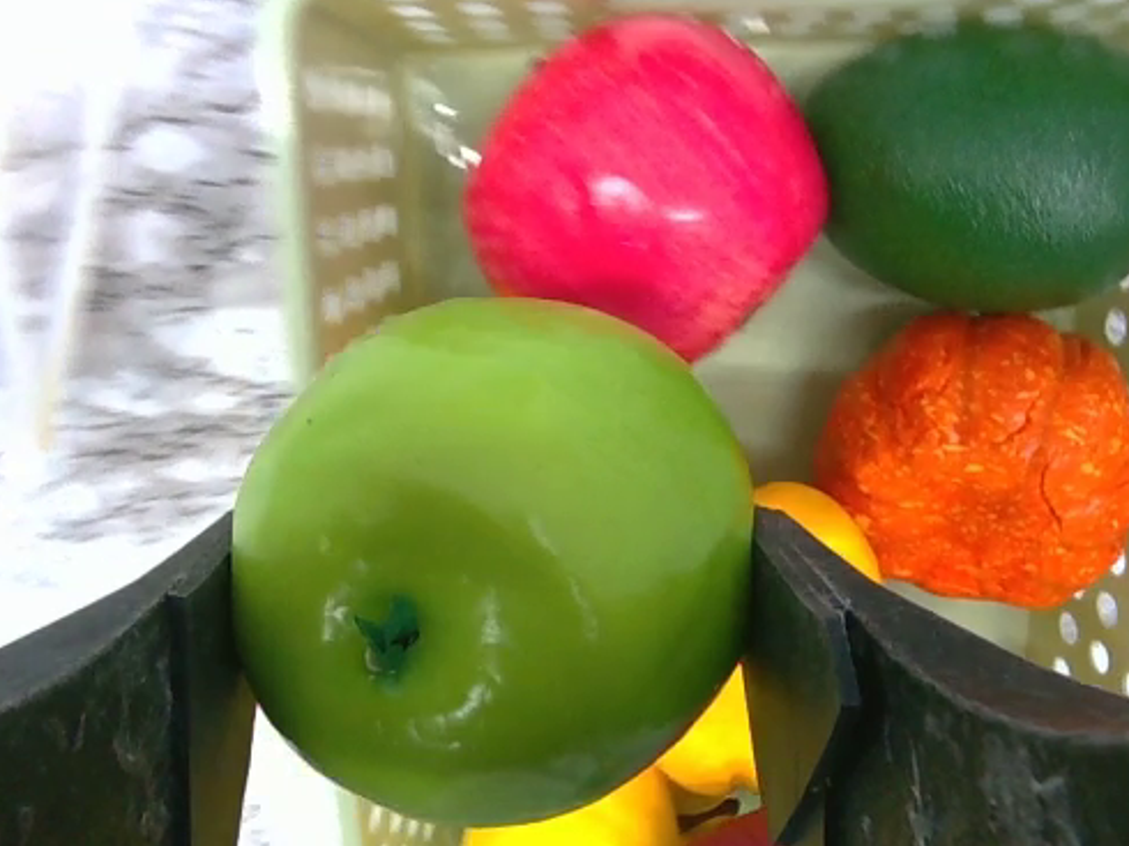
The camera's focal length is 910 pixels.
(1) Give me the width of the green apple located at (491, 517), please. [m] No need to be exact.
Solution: 0.07 meters.
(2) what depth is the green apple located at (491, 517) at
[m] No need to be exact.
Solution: 0.10 meters.
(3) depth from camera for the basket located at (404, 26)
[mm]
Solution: 206 millimeters.
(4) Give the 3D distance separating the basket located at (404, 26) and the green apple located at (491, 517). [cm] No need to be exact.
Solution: 15 centimeters.
